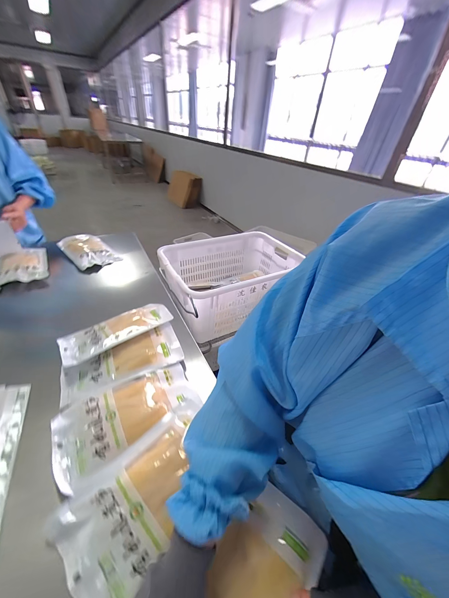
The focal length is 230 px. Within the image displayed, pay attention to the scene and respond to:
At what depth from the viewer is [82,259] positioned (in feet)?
2.881

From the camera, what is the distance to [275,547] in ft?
0.975

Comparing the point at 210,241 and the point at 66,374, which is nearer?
the point at 66,374

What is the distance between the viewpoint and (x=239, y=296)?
91.8 cm

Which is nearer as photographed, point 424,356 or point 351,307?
point 424,356

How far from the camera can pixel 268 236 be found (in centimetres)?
128.2

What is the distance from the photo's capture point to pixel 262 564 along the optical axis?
28.8cm

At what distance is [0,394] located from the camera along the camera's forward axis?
1.527ft

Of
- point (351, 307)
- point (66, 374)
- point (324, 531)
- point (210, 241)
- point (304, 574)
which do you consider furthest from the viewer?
point (210, 241)

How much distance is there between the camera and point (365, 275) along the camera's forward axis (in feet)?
0.612

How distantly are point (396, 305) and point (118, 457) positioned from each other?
0.443 m

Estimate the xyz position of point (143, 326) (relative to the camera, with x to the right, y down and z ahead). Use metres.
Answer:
(-0.212, 0.071, 0.605)

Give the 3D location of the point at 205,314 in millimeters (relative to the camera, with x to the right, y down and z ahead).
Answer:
(-70, 57, 844)

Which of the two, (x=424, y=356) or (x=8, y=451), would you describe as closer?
(x=424, y=356)

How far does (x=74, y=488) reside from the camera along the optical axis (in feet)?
1.144

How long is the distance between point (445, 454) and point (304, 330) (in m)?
0.116

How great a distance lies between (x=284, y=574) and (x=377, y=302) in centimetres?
35.9

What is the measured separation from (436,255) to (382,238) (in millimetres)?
38

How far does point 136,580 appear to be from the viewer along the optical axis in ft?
0.942

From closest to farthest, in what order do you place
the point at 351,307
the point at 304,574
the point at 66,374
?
the point at 351,307
the point at 304,574
the point at 66,374

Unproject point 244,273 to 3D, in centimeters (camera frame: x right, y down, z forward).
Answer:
(12.2, -15.5, 138.0)

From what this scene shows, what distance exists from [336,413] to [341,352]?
64mm

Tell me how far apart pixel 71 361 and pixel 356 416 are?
0.522 metres
